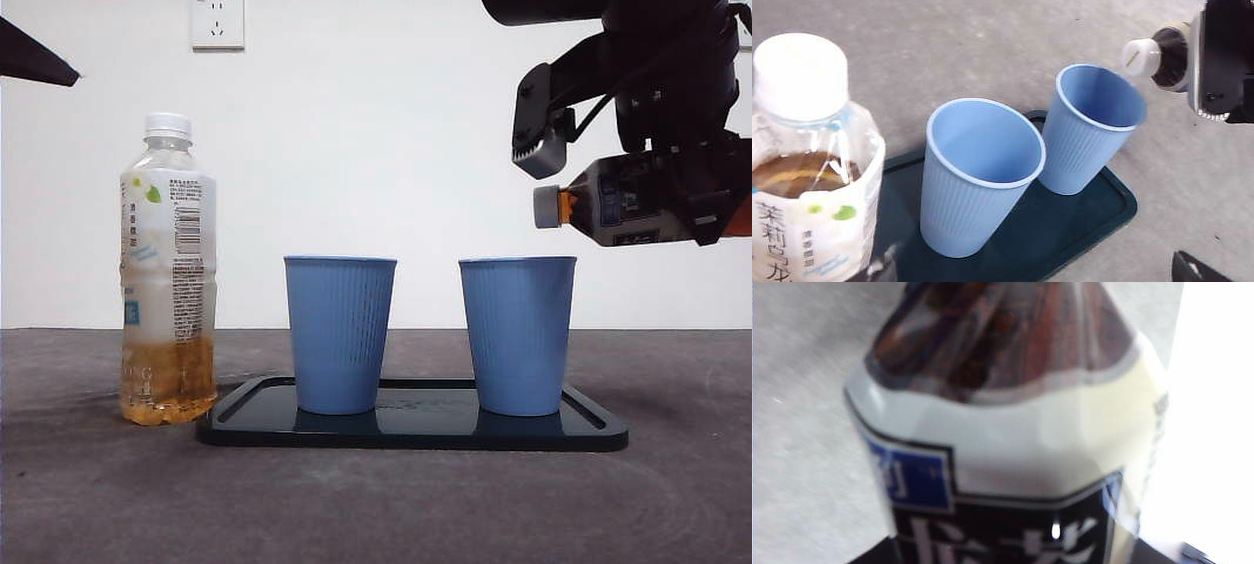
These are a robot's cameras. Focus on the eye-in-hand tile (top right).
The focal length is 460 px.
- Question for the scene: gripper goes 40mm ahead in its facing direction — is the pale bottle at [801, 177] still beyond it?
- yes
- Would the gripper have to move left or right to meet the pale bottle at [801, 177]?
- Going by the photo, left.
